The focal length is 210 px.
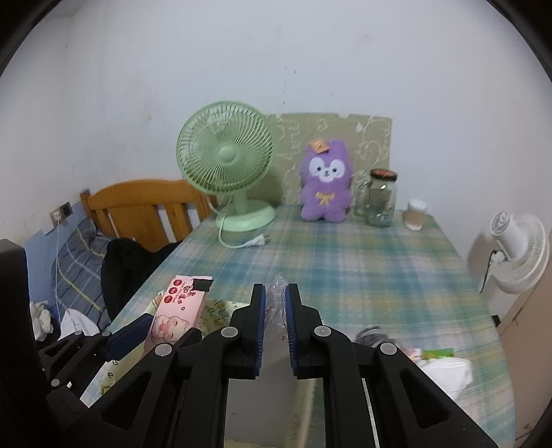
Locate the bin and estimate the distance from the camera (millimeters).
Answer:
(214,310), 224 millimeters

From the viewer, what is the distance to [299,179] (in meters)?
0.621

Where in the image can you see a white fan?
(513, 247)

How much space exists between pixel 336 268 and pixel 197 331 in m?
0.318

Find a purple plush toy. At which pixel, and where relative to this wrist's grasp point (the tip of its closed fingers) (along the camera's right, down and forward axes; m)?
(325, 180), offset (0.128, -0.180, 0.380)

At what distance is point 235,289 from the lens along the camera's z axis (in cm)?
37.5

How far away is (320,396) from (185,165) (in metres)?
0.483

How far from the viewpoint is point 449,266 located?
0.349m

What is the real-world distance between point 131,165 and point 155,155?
0.160 meters

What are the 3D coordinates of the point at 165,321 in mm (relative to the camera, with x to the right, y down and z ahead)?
(-88, 68, 147)

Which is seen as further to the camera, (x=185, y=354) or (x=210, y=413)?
(x=185, y=354)

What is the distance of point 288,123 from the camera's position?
0.538m

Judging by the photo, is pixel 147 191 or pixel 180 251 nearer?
pixel 180 251

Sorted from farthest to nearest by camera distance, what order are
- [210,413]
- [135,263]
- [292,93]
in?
[135,263] → [292,93] → [210,413]

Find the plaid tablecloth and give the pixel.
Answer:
(345, 255)

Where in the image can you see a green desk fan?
(227, 159)

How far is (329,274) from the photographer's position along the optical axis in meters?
0.387

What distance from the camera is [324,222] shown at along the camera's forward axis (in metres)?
0.554

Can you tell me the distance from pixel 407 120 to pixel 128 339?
709 millimetres

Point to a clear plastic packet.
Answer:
(276,303)

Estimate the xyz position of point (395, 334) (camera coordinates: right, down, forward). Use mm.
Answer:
(179, 144, 255)

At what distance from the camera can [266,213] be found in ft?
1.936

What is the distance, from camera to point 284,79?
468 millimetres
